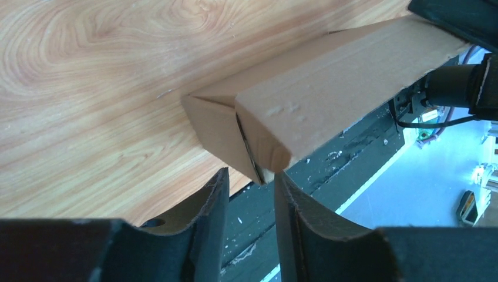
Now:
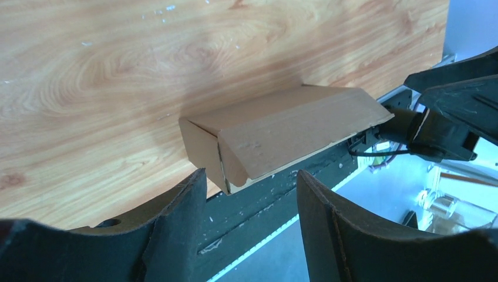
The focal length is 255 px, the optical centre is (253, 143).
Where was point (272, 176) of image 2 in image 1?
[306, 161]
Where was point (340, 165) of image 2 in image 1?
[385, 141]
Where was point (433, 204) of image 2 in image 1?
[490, 178]
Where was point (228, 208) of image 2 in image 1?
[259, 204]
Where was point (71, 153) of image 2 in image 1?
[48, 149]
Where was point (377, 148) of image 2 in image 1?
[424, 119]
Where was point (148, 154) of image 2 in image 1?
[151, 144]
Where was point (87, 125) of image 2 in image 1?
[65, 110]
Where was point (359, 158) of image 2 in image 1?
[405, 131]
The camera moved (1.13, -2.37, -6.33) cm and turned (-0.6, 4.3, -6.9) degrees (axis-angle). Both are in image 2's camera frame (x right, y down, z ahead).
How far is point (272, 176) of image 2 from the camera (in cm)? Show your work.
Match in image 1: (306, 161)
Lens distortion: small
With the camera's turn undone = (306, 161) rotated by (0.6, -4.3, 6.9) degrees = (284, 163)
Parallax in y = 163 - 176 = -13 px
Pixels from centre = 163 - 143 = 20 px
Depth = (focal length * move down - pixels from centre * move ahead) / parallax = (255 * (-2.37) - 20 * (-6.33)) / (-13) = (-604.35 - (-126.6)) / (-13) = -477.75 / (-13) = 36.8 cm
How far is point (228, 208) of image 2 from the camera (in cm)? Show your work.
Match in image 1: (259, 204)
Lens distortion: small
With the camera's turn undone = (259, 204) rotated by (0.6, -4.3, 6.9) degrees = (233, 200)
Parallax in y = 200 - 208 = -8 px, too small to triangulate
Depth: about 33.9 cm
